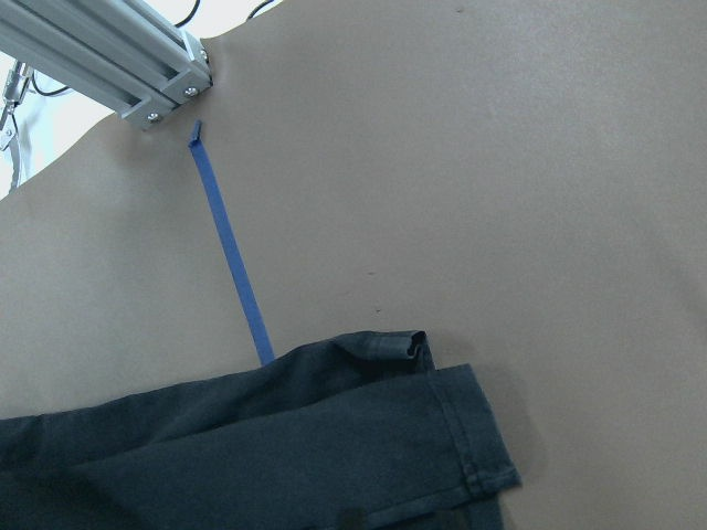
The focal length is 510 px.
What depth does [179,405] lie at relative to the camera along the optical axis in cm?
31.4

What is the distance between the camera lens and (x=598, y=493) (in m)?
0.228

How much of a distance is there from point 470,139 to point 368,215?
0.069m

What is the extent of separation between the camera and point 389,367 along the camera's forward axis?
0.880 ft

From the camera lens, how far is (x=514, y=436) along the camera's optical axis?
245 mm

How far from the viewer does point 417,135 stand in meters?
0.288

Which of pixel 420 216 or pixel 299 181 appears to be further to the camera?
pixel 299 181

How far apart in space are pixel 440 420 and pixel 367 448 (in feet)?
0.139

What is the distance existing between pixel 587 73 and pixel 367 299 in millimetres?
163

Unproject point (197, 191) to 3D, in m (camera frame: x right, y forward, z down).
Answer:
(-0.105, 0.339, -0.048)

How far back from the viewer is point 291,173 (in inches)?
12.37

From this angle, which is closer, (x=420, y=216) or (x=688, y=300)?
(x=688, y=300)

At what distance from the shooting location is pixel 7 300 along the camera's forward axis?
1.284 feet

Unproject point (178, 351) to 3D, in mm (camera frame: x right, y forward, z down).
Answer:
(-112, 326, 56)

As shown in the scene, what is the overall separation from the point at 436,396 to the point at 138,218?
237 mm

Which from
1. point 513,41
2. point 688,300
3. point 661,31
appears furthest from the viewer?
point 513,41

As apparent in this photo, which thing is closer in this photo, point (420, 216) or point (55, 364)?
point (420, 216)

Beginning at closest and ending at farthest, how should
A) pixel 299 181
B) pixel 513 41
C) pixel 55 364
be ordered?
pixel 513 41
pixel 299 181
pixel 55 364

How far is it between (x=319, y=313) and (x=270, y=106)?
13.8cm

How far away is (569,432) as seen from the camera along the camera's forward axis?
237 millimetres

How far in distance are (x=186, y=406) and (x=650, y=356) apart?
0.832 feet

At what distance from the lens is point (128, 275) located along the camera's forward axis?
1.150 feet

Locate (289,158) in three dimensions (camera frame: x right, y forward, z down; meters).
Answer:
(-0.040, 0.316, -0.065)
